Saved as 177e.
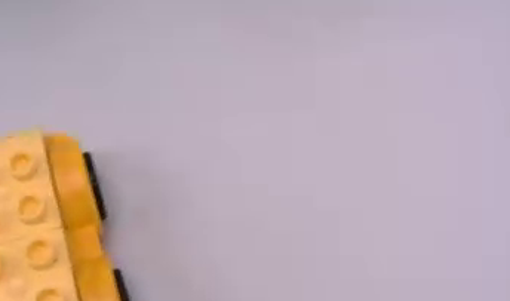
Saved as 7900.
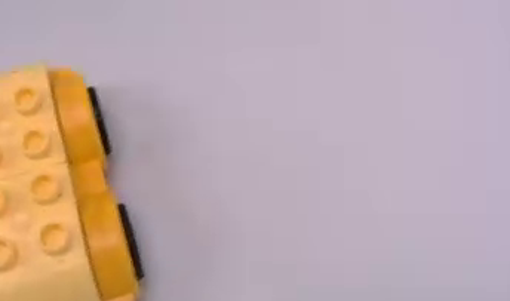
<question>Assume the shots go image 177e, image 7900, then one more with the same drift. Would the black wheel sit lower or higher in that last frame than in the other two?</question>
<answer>higher</answer>
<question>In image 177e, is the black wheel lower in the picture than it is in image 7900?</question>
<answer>yes</answer>
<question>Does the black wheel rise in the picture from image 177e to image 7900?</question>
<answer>yes</answer>
